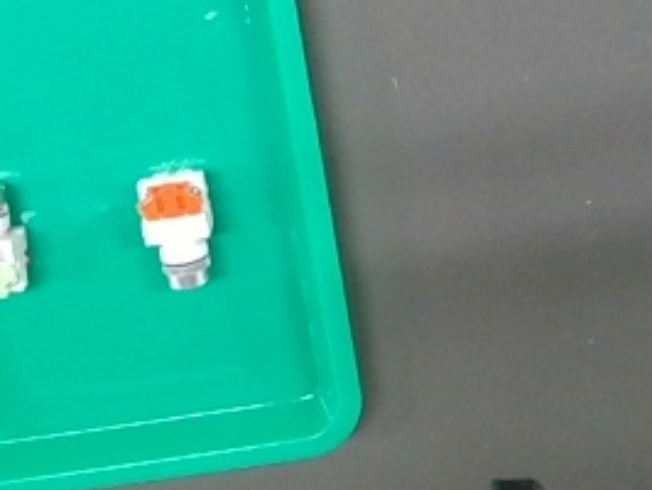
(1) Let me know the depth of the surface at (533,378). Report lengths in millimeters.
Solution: 590 mm
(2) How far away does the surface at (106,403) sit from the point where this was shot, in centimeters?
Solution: 58.9 cm
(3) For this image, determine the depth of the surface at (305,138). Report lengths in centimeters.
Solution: 51.0 cm
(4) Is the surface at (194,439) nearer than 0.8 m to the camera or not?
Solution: Yes
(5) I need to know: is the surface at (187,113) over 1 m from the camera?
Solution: No
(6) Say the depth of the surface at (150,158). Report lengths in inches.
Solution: 21.3 in
